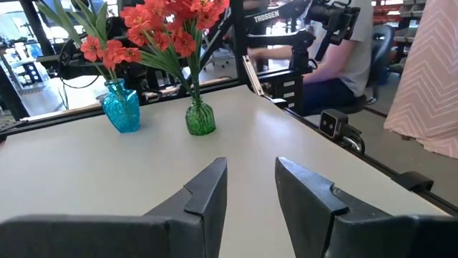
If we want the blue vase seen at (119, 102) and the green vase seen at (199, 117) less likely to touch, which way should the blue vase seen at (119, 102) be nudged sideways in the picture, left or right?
left

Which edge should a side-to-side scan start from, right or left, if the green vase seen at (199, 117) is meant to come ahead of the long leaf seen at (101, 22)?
right

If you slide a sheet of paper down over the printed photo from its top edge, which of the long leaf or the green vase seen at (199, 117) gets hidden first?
the long leaf

